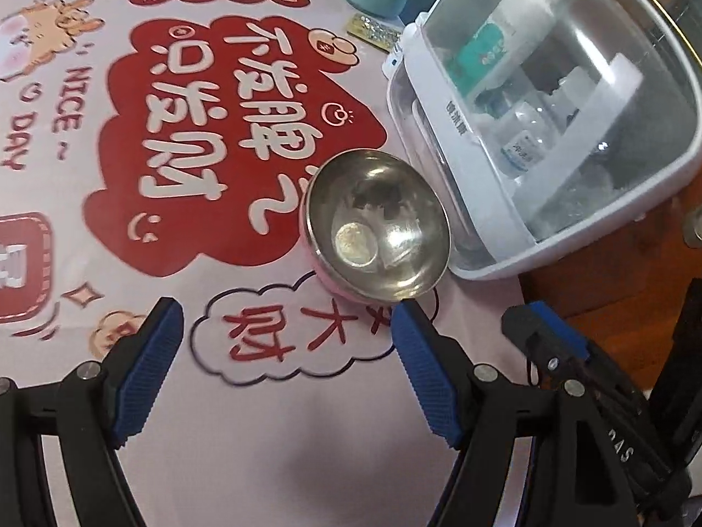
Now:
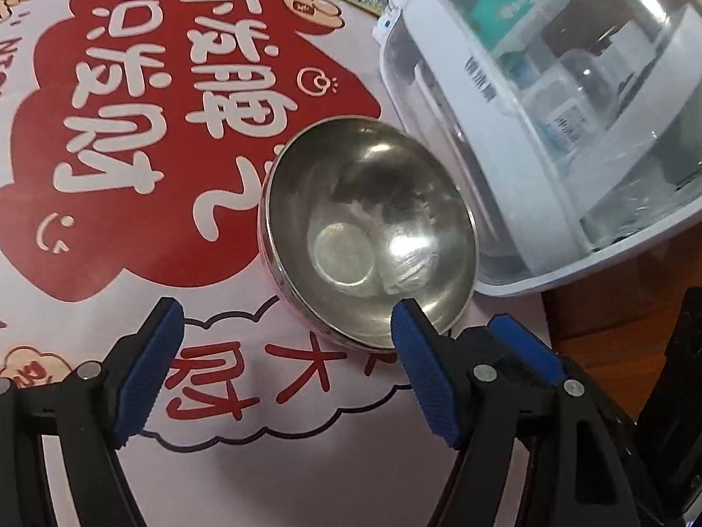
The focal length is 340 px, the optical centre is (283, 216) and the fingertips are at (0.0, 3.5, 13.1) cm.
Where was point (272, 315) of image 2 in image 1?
[307, 286]
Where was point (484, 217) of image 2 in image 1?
[461, 219]
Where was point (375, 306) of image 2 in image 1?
[377, 278]
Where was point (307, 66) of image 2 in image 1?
[330, 101]
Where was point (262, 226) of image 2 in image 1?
[303, 226]
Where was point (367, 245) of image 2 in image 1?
[373, 238]
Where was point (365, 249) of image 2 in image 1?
[371, 240]
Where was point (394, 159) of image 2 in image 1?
[390, 176]
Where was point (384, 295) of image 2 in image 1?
[384, 271]
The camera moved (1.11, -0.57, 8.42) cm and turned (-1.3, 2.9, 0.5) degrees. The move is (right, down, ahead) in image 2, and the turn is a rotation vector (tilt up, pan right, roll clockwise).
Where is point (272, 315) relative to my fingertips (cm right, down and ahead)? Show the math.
Same point in image 1: (307, 286)
Lens distortion: small
Corrected for the turn = (307, 286) rotated by (1.3, -2.9, -0.5) degrees = (290, 278)
Shift in y = 278 - 315 = -37 px
Pixels from centre = 278 - 216 = 62 px
Depth = (focal length * move down - pixels from centre * move ahead) / shift = (340 * (-0.57) - 62 * 8.42) / (-37) = (-193.8 - 522.04) / (-37) = -715.84 / (-37) = 19.3 cm
Right of the camera ≈ -0.7 cm
Down from the camera ≈ 5.8 cm
Offset = (right, down, depth) - fingertips = (-0.7, 5.8, 19.3) - (0.0, 3.5, 13.1) = (-0.7, 2.3, 6.2) cm
Would the fingertips close on that exact spot? no
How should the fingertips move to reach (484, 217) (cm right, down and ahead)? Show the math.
Same point in image 1: (461, 219)
Lens distortion: too large to triangulate
Estimated depth ≈ 19.6 cm
Right of the camera ≈ 13.3 cm
Down from the camera ≈ 0.1 cm
Offset = (right, down, depth) - fingertips = (13.3, 0.1, 19.6) - (0.0, 3.5, 13.1) = (13.3, -3.4, 6.5) cm
Would the fingertips close on that exact spot? no
